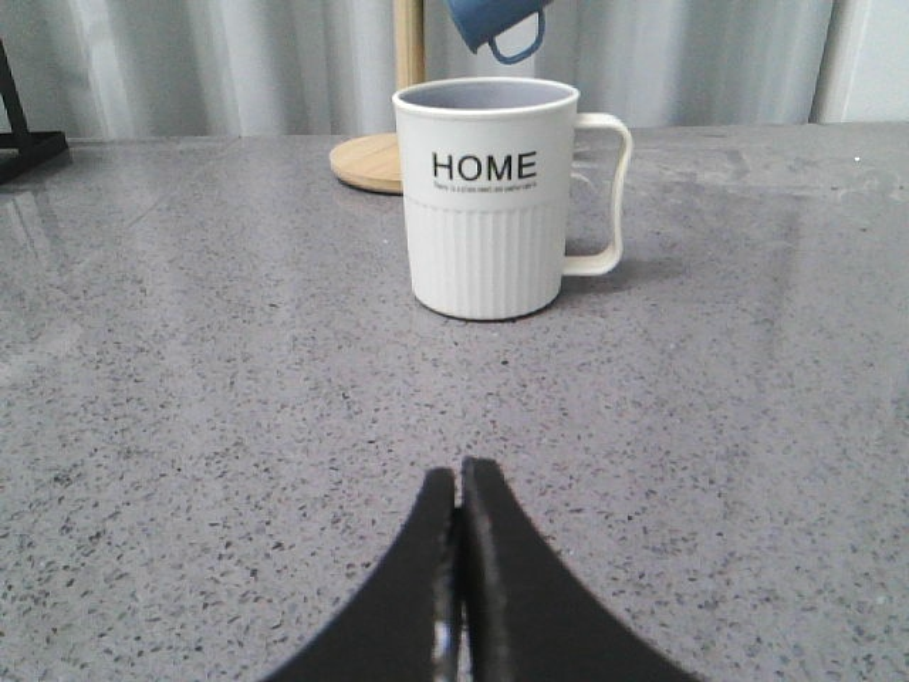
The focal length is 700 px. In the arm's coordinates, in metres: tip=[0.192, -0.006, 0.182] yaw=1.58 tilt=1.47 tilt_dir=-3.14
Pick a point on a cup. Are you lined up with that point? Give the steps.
Cup: pixel (485, 142)
Going straight down, the gripper lands: below the picture
Error right in the picture ≈ 0.012 m
Error up in the picture ≈ 0.203 m
Picture right, in the arm's axes = (cos(yaw), sin(yaw)) = (cos(1.58), sin(1.58)) = (-0.009, 1.000)
Picture up, in the arm's axes = (-sin(yaw), cos(yaw)) = (-1.000, -0.009)
Move = error right × picture right + error up × picture up = 0.012 × (-0.009, 1.000) + 0.203 × (-1.000, -0.009) = (-0.203, 0.010) m
New position = tip + move = (0.192, -0.006) + (-0.203, 0.010) = (-0.011, 0.004) m
Length of the move = √((-0.203)² + 0.010²) = 0.203 m
Lined up (within 0.02 m)? 0.203 ≥ 0.02, so no
